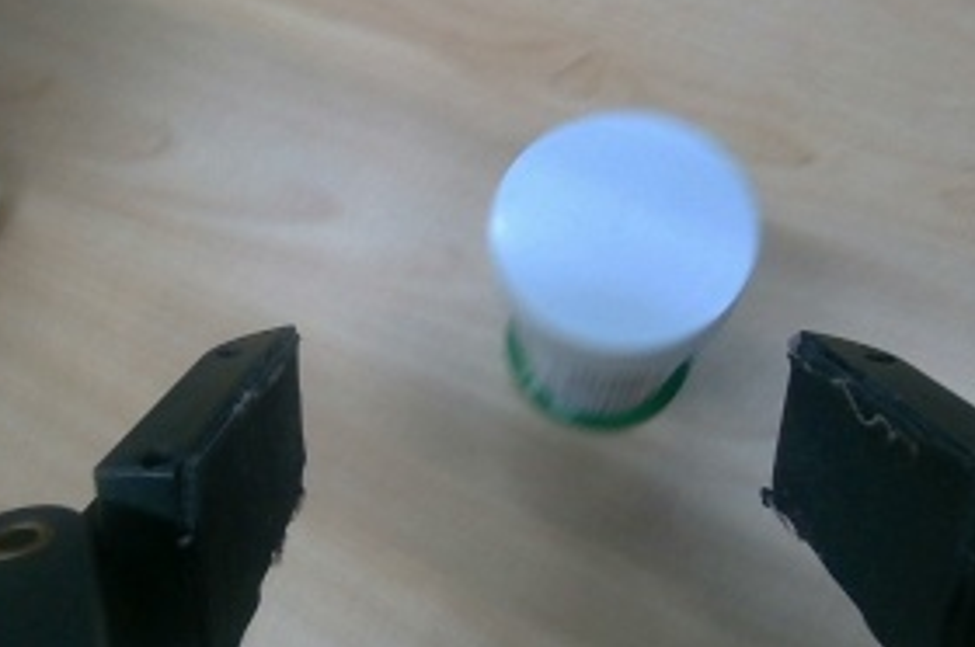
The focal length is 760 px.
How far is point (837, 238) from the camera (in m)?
0.167
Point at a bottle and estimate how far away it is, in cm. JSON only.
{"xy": [625, 252], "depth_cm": 11.1}
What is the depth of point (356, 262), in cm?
17.6
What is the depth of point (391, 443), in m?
0.161
